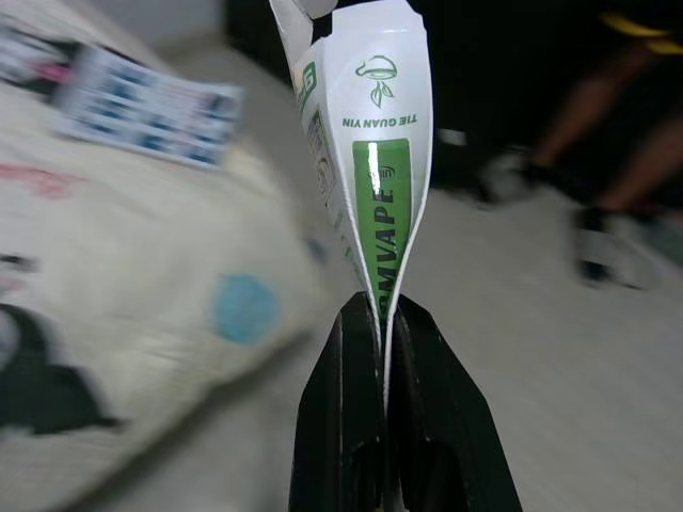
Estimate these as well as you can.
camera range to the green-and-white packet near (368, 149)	115 millimetres
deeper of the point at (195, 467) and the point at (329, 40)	The point at (195, 467)
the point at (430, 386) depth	71 millimetres
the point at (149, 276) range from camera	444 millimetres
